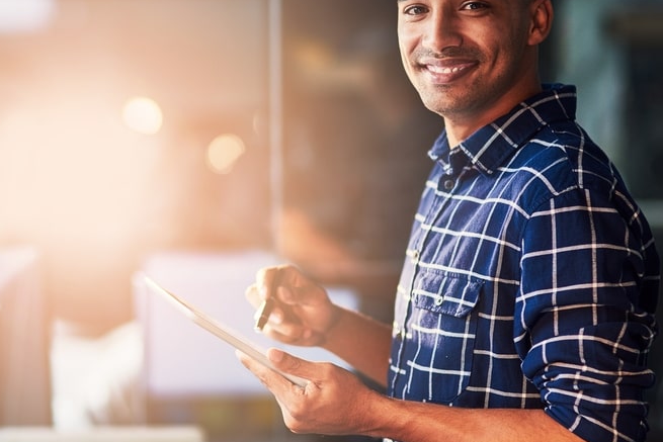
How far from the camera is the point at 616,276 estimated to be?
1048mm

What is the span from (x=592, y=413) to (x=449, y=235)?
295 millimetres

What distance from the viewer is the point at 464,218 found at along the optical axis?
121 centimetres

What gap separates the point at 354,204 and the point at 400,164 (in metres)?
0.30

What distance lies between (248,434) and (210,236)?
6.42 feet

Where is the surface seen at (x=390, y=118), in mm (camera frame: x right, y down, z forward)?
(297, -519, 4956)

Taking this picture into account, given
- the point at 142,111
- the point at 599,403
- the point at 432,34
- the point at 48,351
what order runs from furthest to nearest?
the point at 142,111, the point at 48,351, the point at 432,34, the point at 599,403

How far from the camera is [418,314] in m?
1.25

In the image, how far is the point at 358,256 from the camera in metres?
4.63

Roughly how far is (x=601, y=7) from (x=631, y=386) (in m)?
4.64

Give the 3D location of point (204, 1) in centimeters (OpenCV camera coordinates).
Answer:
(-64, -112, 490)

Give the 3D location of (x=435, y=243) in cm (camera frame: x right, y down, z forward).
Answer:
(13, 3, 126)

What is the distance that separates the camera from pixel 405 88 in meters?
4.93

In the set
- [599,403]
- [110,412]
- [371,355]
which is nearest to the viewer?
[599,403]

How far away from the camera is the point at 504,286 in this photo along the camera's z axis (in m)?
1.13

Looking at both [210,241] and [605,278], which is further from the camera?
[210,241]

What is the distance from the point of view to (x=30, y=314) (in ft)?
6.20

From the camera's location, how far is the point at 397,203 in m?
4.57

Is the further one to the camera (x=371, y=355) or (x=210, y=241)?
(x=210, y=241)

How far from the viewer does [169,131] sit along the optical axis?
16.1 ft

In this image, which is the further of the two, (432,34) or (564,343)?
(432,34)

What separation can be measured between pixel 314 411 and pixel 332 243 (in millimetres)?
3589

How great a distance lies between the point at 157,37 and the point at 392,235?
63.1 inches
